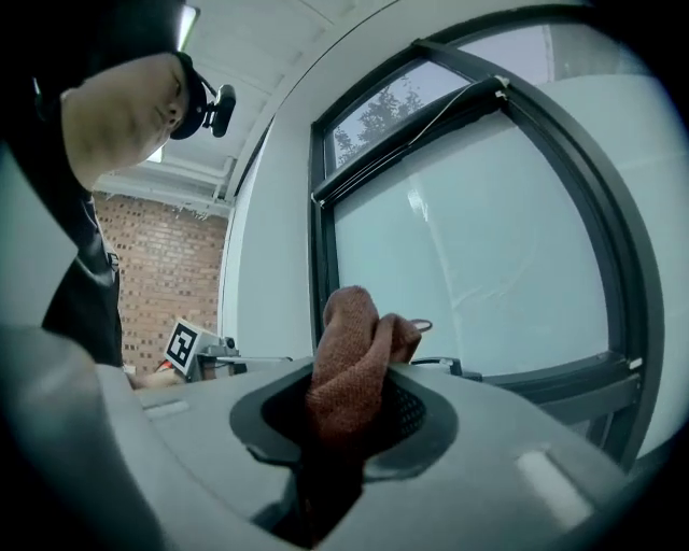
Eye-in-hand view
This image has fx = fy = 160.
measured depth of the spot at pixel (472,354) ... 32.4 centimetres
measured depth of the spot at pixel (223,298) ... 118.4 centimetres
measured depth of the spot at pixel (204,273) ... 141.5 centimetres
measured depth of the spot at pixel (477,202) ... 35.5 centimetres
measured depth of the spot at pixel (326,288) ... 62.7 centimetres
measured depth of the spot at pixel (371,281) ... 57.1 centimetres
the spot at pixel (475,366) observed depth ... 31.1 centimetres
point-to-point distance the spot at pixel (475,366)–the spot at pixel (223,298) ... 162.0 centimetres
